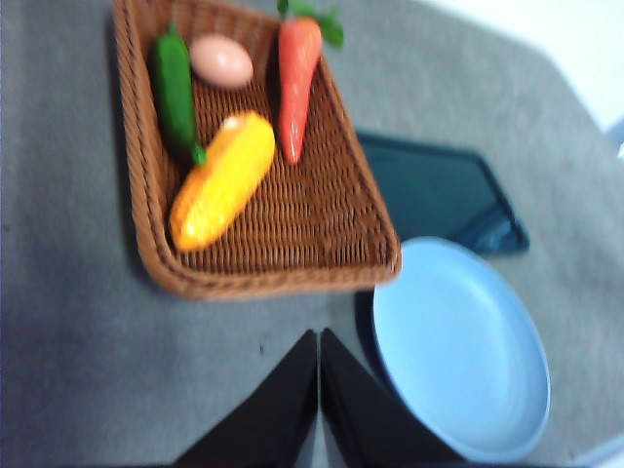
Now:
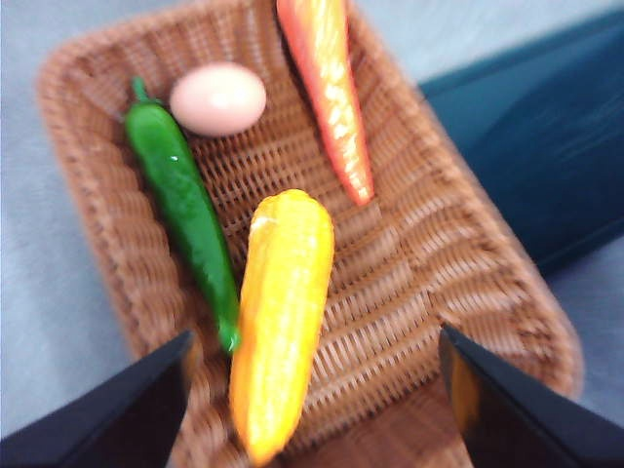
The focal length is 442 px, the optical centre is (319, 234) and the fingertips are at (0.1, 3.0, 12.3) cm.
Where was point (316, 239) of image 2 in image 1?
[264, 145]
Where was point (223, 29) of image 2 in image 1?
[238, 28]
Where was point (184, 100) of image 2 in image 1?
[201, 48]
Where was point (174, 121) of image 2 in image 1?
[188, 57]
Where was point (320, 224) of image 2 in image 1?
[269, 140]
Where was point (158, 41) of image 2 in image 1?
[198, 9]
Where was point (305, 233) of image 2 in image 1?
[260, 138]
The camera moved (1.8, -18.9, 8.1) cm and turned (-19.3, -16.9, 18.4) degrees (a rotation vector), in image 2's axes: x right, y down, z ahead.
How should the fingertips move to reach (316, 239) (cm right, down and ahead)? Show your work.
Match in image 1: (264, 145)
Lens distortion: small
Without the rotation = (264, 145) rotated by (19.3, 16.9, -18.4) degrees = (341, -22)
Shift in y = -22 − 239 = -261 px
Pixels from centre = -22 − 234 = -256 px
Depth = (focal length × move down − pixels from centre × move ahead) ÷ shift = (442 × (-18.9) − (-256) × 8.1) ÷ (-261) = (-8353.8 − (-2073.6)) ÷ (-261) = -6280.2 ÷ (-261) = 24.1 cm
Right of the camera = (x − centre x) × depth ÷ focal length = (316 − 319) × 24.1 ÷ 442 = -0.2 cm
Down from the camera = (y − centre y) × depth ÷ focal length = (239 − 234) × 24.1 ÷ 442 = 0.3 cm
From the fingertips = (right, down, depth) − fingertips = (-0.2, 0.3, 24.1) − (0.1, 3.0, 12.3) = (-0.3, -2.7, 11.8) cm
Between the fingers? no
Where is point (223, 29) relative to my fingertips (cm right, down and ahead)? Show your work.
Match in image 1: (238, 28)
Lens distortion: small
Without the rotation = (238, 28) rotated by (19.3, 16.9, -18.4) degrees = (264, -155)
Shift in y = -155 − 29 = -184 px
Pixels from centre = -155 − 234 = -389 px
Depth = (focal length × move down − pixels from centre × move ahead) ÷ shift = (442 × (-18.9) − (-389) × 8.1) ÷ (-184) = (-8353.8 − (-3150.9)) ÷ (-184) = -5202.9 ÷ (-184) = 28.3 cm
Right of the camera = (x − centre x) × depth ÷ focal length = (223 − 319) × 28.3 ÷ 442 = -6.1 cm
Down from the camera = (y − centre y) × depth ÷ focal length = (29 − 234) × 28.3 ÷ 442 = -13.1 cm
From the fingertips = (right, down, depth) − fingertips = (-6.1, -13.1, 28.3) − (0.1, 3.0, 12.3) = (-6.2, -16.1, 16.0) cm
Between the fingers? no
